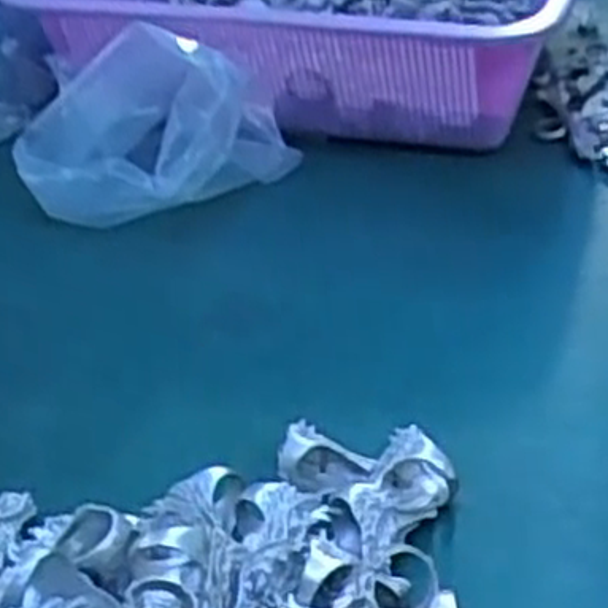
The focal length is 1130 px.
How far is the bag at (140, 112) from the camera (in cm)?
54.1
